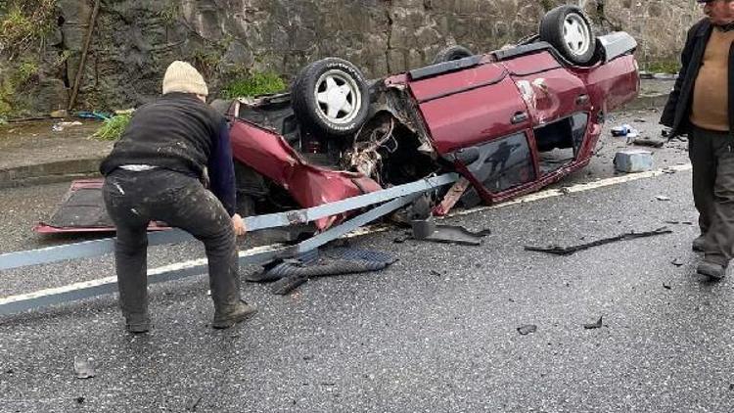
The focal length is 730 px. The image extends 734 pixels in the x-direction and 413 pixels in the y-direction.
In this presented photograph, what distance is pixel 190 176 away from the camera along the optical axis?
12.6 ft

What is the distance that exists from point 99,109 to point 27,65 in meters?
1.02

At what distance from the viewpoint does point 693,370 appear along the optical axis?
3.46 metres

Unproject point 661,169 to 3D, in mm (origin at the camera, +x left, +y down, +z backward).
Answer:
(-2911, -363, -7242)

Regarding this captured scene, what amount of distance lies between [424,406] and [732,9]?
303cm

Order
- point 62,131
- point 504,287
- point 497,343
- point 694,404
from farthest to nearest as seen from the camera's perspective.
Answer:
point 62,131 → point 504,287 → point 497,343 → point 694,404

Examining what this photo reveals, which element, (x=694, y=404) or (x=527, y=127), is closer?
(x=694, y=404)

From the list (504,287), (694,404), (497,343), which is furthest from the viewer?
(504,287)

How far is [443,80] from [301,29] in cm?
517

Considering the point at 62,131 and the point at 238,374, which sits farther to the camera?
the point at 62,131

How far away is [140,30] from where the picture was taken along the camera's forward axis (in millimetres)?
9719

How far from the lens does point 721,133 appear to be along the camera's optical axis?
14.9 feet

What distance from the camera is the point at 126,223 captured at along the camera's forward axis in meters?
3.86

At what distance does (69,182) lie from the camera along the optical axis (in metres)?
7.73

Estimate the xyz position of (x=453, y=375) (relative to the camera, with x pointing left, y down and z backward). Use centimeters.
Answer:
(-41, 80, -347)

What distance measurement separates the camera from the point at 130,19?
31.7 feet

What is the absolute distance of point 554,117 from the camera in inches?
245

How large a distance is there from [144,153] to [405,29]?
8200 mm

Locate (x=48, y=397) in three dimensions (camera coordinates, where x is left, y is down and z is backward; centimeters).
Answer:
(148, 89, -340)

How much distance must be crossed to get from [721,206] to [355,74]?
8.75 ft

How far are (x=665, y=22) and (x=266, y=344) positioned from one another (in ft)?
40.8

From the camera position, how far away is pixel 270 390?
339 centimetres
